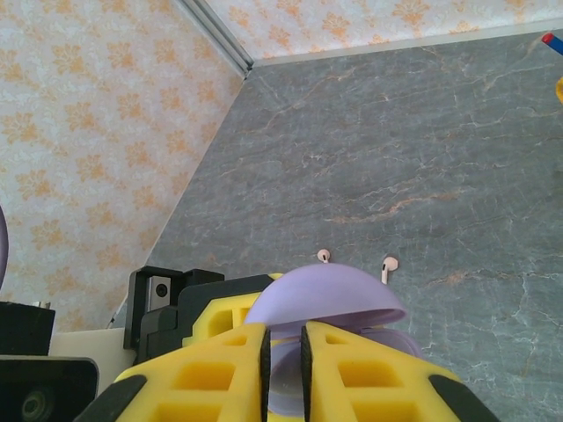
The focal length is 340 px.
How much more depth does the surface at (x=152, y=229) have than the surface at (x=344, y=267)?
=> Roughly 67.2 cm.
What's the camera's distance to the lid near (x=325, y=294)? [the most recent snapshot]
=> Roughly 9.0 cm.
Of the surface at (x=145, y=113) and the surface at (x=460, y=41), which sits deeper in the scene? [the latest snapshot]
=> The surface at (x=145, y=113).
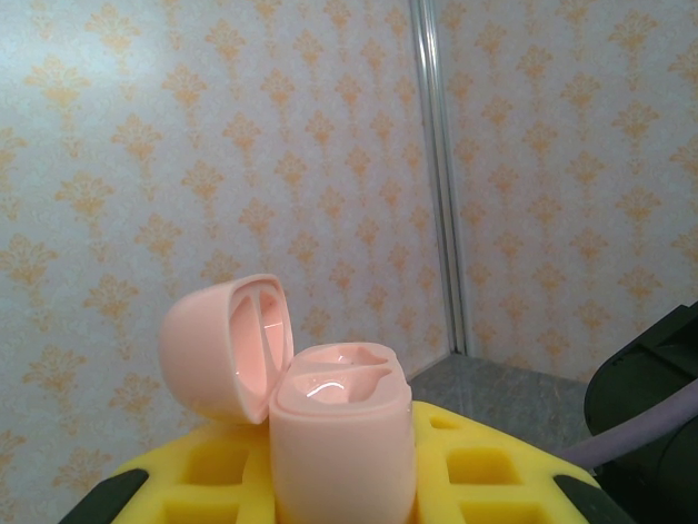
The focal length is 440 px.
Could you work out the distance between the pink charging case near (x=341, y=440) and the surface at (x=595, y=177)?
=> Roughly 76.2 cm.
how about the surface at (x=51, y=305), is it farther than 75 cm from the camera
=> No.
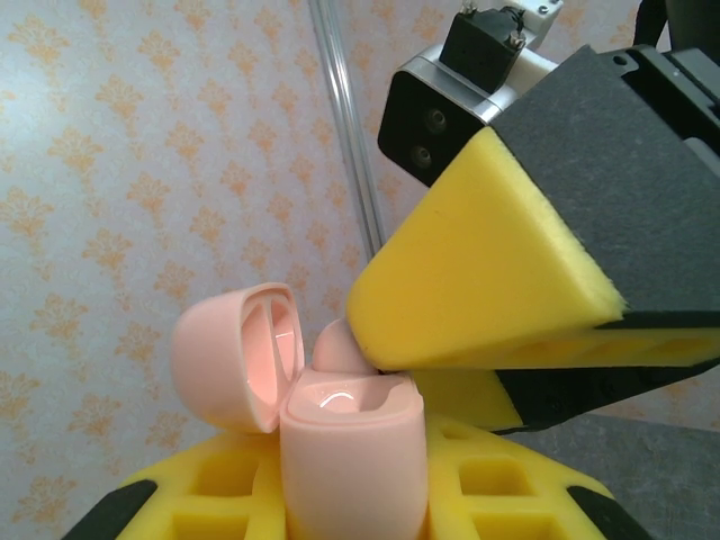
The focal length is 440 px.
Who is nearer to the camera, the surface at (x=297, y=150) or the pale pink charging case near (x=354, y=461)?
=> The pale pink charging case near (x=354, y=461).
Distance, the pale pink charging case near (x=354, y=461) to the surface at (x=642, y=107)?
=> Roughly 7.3 cm.
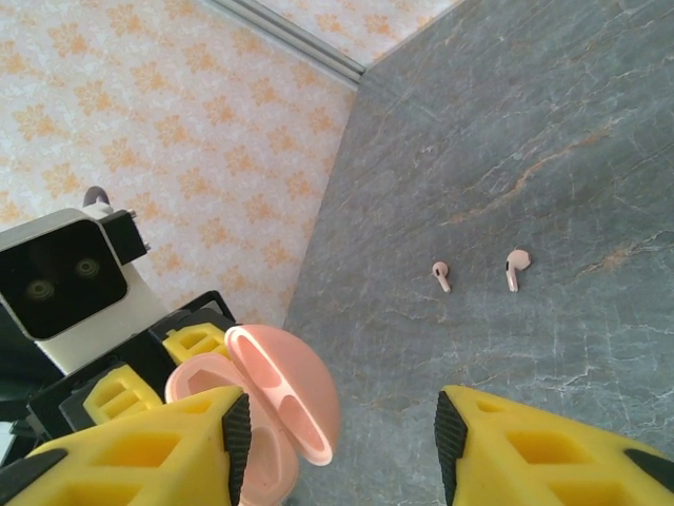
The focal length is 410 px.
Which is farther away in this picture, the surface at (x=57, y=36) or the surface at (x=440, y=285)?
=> The surface at (x=57, y=36).
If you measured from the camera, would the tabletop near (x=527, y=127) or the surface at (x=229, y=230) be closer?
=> The tabletop near (x=527, y=127).
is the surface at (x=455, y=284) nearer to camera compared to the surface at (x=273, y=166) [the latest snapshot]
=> Yes.
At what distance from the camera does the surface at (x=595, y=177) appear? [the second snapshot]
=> Roughly 69.3 cm.
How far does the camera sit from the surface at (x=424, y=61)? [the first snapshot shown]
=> Roughly 52.1 cm.
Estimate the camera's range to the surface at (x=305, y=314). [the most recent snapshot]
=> Roughly 66.0 cm.
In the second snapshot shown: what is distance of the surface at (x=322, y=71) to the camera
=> Roughly 70.6 cm.
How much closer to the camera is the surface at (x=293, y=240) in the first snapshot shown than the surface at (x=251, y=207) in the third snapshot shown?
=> 20.2 cm.
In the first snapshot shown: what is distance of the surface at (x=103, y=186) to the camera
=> Roughly 67.4 cm.
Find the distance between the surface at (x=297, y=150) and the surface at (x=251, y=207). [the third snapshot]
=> Roughly 15.2 cm.
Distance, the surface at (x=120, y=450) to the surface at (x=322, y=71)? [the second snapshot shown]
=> Roughly 61.4 cm.
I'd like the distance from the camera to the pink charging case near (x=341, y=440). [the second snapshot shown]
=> Roughly 5.8 cm.
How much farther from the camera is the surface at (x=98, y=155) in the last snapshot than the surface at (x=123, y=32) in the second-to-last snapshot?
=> 9.9 cm.
